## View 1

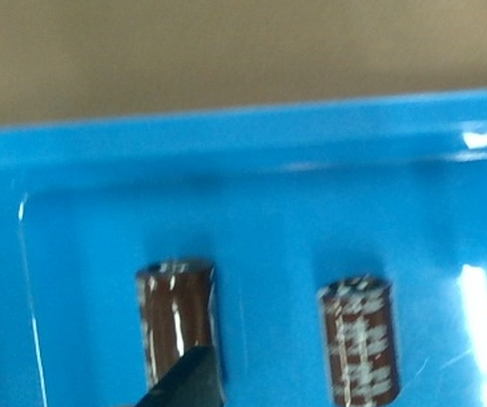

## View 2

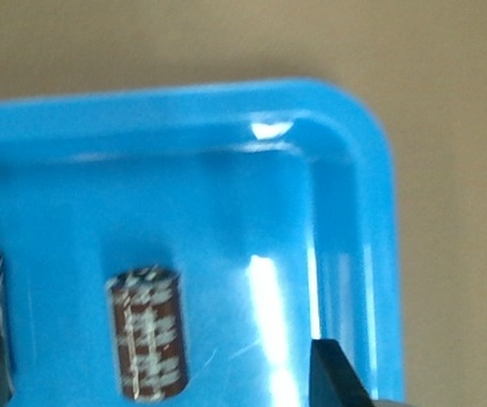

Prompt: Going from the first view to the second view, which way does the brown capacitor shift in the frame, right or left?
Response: left

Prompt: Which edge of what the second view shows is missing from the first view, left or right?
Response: right

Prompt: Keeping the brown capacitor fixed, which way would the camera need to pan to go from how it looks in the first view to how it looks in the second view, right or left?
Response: right

